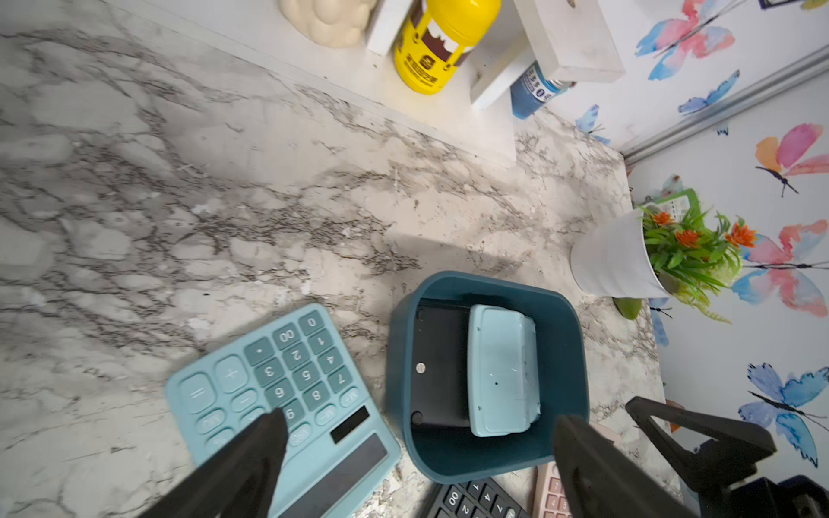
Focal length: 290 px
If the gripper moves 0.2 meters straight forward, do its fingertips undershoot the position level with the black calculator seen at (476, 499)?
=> No
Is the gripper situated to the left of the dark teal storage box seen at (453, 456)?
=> Yes
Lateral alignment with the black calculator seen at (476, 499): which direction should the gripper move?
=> Right
